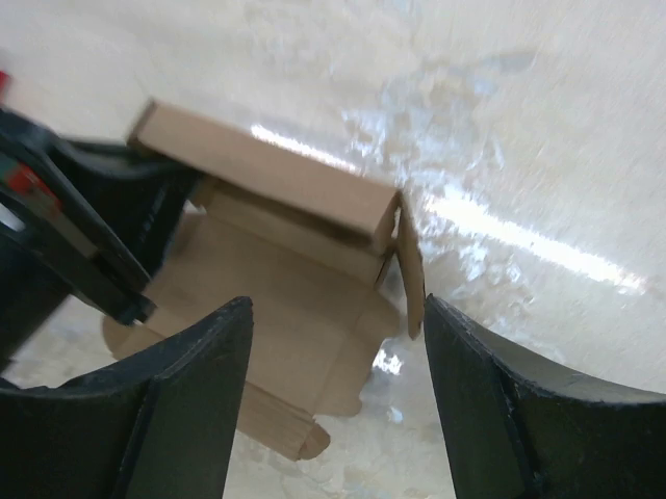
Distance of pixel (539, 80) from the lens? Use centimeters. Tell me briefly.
Along the camera's viewing axis, pixel (539, 80) is 23.3 cm out.
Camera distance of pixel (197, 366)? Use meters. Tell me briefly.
The depth of pixel (197, 366) is 0.091 m.
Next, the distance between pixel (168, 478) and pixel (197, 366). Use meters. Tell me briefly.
From pixel (168, 478) to pixel (197, 366) it is 0.023 m.
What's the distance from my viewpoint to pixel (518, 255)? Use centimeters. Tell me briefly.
The estimated depth of pixel (518, 255) from the camera is 23.5 cm.
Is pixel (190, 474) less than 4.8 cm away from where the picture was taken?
no
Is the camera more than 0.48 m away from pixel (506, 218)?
no
